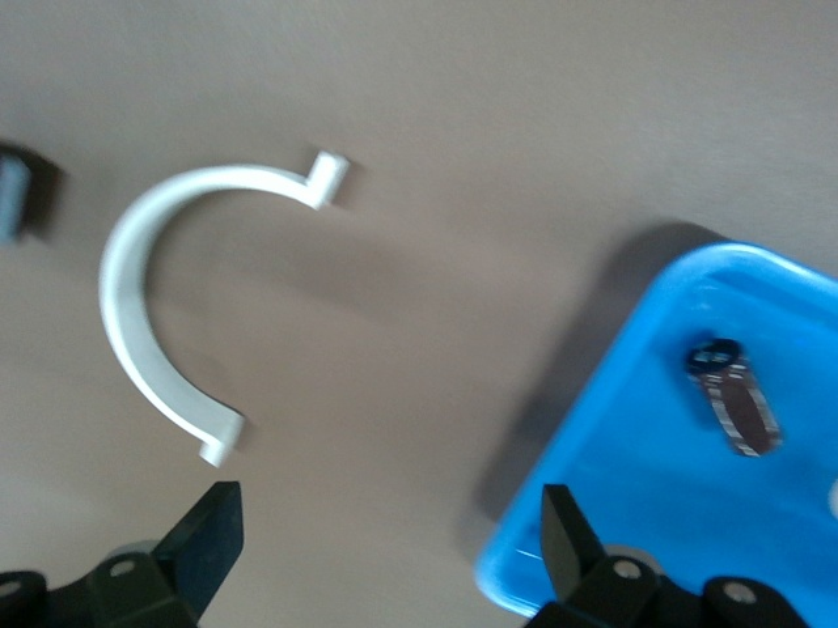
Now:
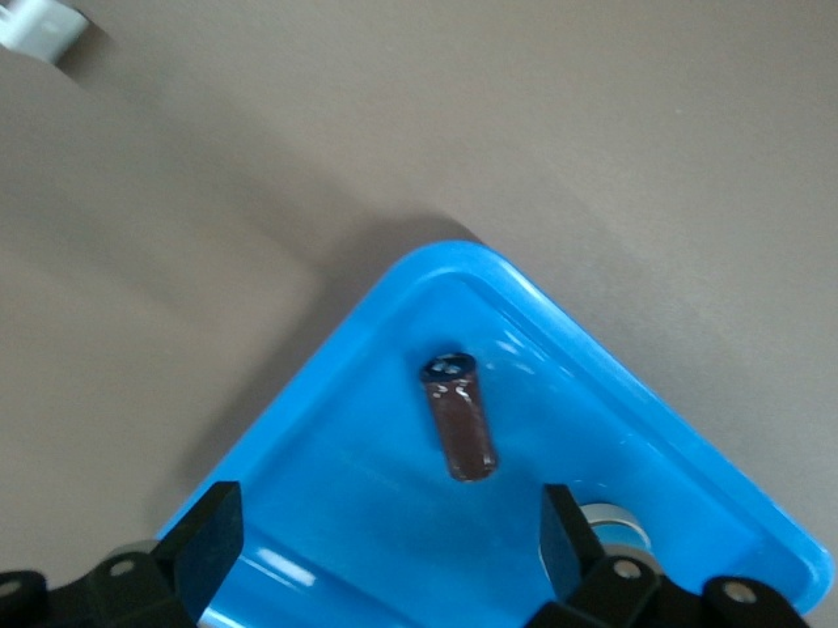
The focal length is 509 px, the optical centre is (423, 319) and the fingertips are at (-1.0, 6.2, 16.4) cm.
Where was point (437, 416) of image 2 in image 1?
[714, 403]
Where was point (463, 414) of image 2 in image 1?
[741, 396]
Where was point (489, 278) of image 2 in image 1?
[743, 267]
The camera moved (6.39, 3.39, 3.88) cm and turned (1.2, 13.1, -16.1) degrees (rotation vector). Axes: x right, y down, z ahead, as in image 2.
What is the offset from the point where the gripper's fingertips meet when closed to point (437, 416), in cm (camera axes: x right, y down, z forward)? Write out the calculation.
Match in image 1: (714, 403)
Lens distortion: small
Without the rotation = (714, 403) rotated by (-1.2, -13.1, 16.1) degrees = (546, 462)
Shift in x = 546 − 437 = 109 px
Pixels from centre = 546 − 423 = 123 px
Depth = (focal length × move right − pixels from centre × move ahead) / shift = (509 × 6.39 − 123 × 3.88) / 109 = (3252.51 − 477.24) / 109 = 2775.27 / 109 = 25.5 cm
Right of the camera = (x − centre x) × depth / focal length = (437 − 423) × 25.5 / 509 = 0.7 cm
Down from the camera = (y − centre y) × depth / focal length = (416 − 319) × 25.5 / 509 = 4.9 cm
From the fingertips = (right, down, depth) − fingertips = (0.7, 4.9, 25.5) − (-1.0, 6.2, 16.4) = (1.7, -1.3, 9.1) cm
Would closing now pinch that exact spot? no
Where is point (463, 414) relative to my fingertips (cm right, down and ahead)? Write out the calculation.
Match in image 1: (741, 396)
Lens distortion: small
Without the rotation = (741, 396) rotated by (-1.2, -13.1, 16.1) degrees = (569, 461)
Shift in x = 569 − 463 = 106 px
Pixels from centre = 569 − 423 = 146 px
Depth = (focal length × move right − pixels from centre × move ahead) / shift = (509 × 6.39 − 146 × 3.88) / 106 = (3252.51 − 566.48) / 106 = 2686.03 / 106 = 25.3 cm
Right of the camera = (x − centre x) × depth / focal length = (463 − 423) × 25.3 / 509 = 2.0 cm
Down from the camera = (y − centre y) × depth / focal length = (414 − 319) × 25.3 / 509 = 4.7 cm
From the fingertips = (right, down, depth) − fingertips = (2.0, 4.7, 25.3) − (-1.0, 6.2, 16.4) = (3.0, -1.5, 8.9) cm
Would closing now pinch that exact spot? no
